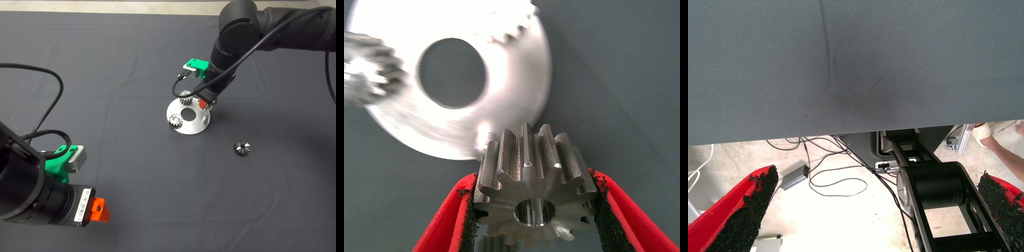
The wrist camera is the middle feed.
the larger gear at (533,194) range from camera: 7 cm
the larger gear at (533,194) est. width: 4 cm
